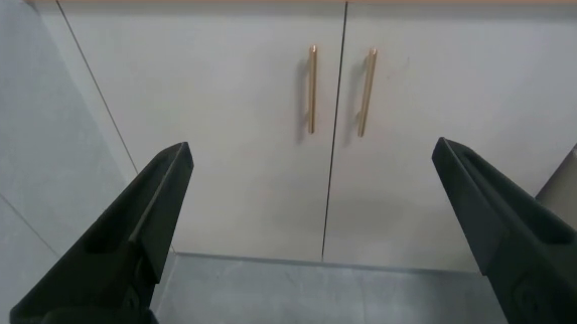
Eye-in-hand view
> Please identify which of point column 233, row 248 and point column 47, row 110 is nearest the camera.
Going with point column 47, row 110.
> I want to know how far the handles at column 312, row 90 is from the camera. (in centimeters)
Roughly 46.3 cm from the viewpoint.
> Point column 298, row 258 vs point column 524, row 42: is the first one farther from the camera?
yes
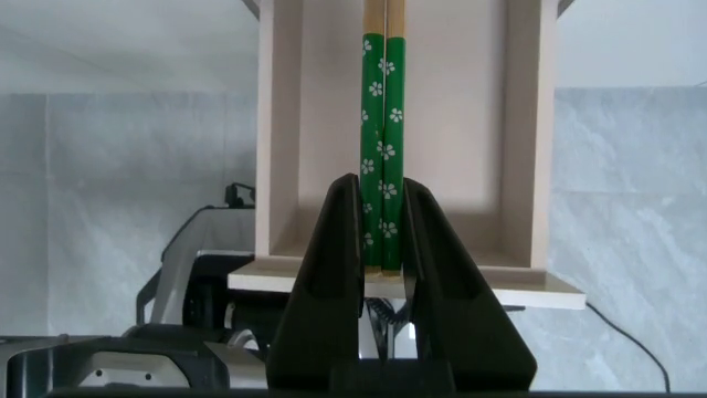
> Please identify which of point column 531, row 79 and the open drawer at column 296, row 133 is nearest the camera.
Going with point column 531, row 79.
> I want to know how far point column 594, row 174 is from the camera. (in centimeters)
Roughly 86.3 cm from the viewpoint.
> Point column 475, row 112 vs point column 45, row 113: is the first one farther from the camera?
no
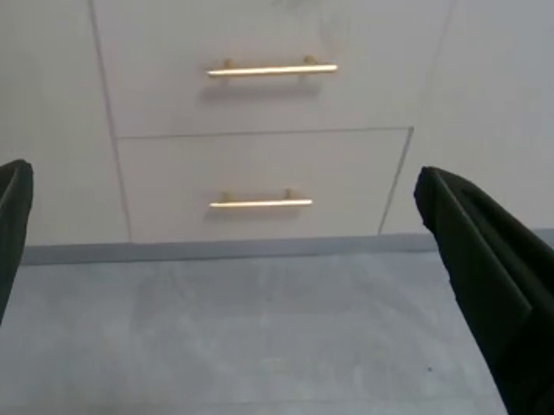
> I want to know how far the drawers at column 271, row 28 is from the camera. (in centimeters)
Roughly 57.1 cm from the viewpoint.
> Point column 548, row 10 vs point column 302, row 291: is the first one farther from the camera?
no
